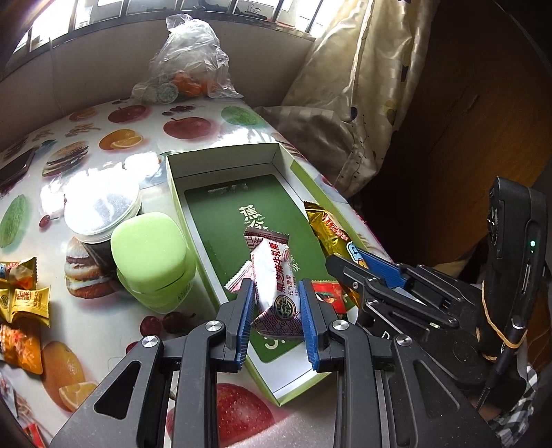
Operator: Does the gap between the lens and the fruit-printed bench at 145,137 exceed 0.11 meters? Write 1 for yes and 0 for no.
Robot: 1
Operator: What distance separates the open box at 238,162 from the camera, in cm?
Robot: About 25.0 centimeters from the camera.
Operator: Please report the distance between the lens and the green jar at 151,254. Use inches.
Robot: The green jar at 151,254 sits about 4.2 inches away.
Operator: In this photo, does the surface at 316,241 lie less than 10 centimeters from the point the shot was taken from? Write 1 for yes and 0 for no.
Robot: 0
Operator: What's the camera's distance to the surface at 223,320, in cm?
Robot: Somewhere near 8.4 centimeters.
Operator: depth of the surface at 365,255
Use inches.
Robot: The surface at 365,255 sits about 6.7 inches away.
